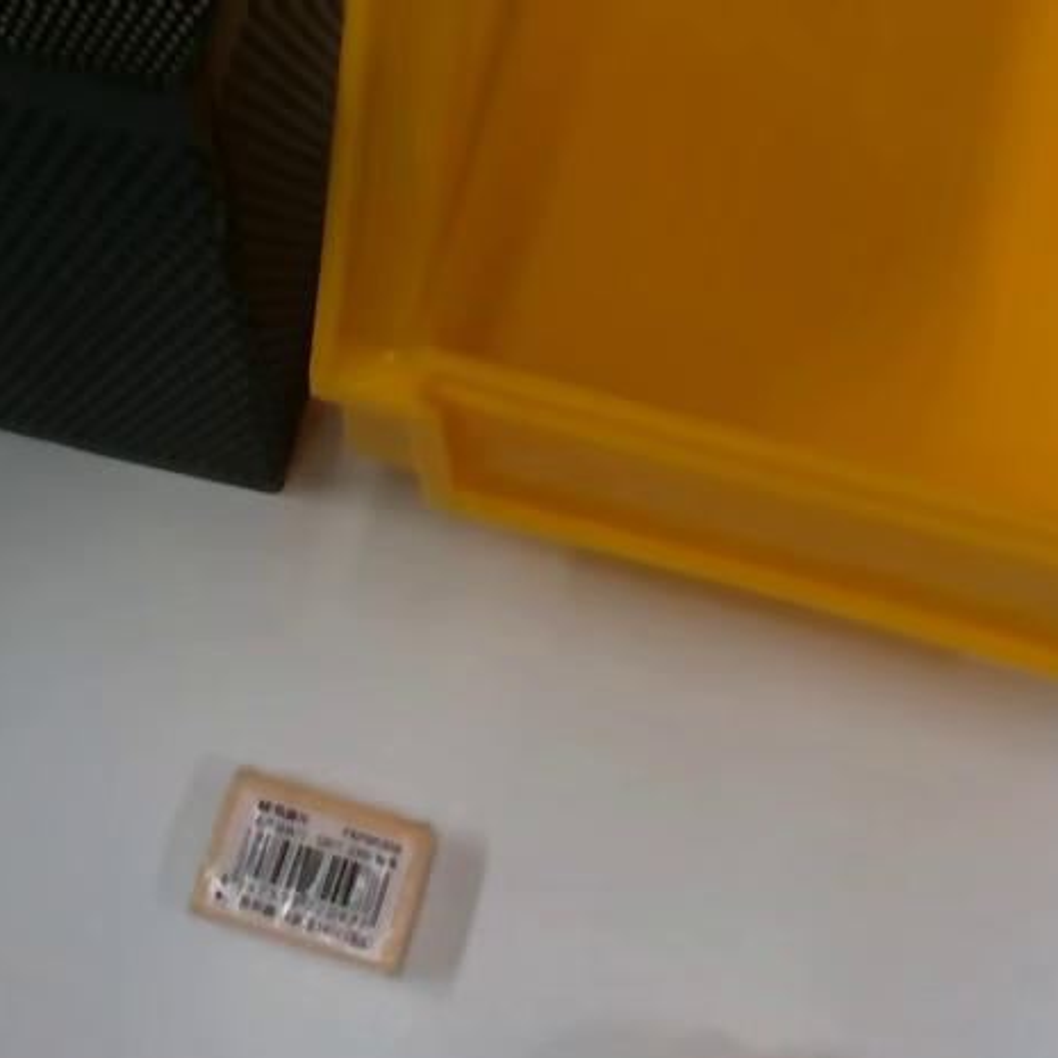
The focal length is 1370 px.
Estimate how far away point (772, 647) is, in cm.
22.7
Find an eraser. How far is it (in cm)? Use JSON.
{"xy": [315, 870], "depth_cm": 20.3}
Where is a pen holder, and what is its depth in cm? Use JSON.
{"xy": [10, 208], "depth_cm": 16.3}
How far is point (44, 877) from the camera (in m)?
0.21
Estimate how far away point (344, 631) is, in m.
0.23
